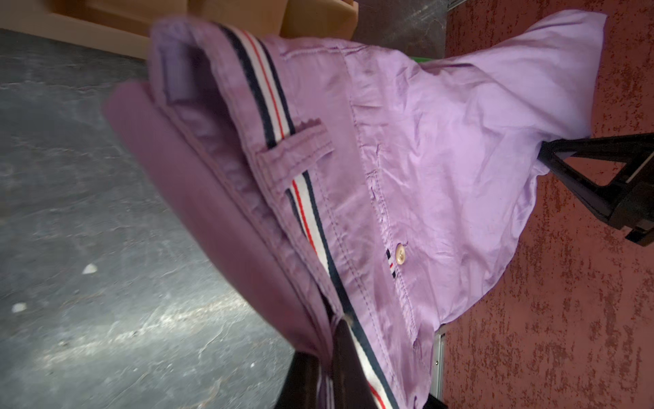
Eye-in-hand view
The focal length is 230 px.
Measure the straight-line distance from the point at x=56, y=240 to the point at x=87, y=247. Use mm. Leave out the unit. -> 21
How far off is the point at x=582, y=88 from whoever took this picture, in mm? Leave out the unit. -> 206
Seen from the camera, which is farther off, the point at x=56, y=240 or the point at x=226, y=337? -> point at x=226, y=337
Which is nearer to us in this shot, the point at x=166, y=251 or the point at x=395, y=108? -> point at x=395, y=108
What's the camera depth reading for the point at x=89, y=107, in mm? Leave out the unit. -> 206
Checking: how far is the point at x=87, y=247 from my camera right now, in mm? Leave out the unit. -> 212
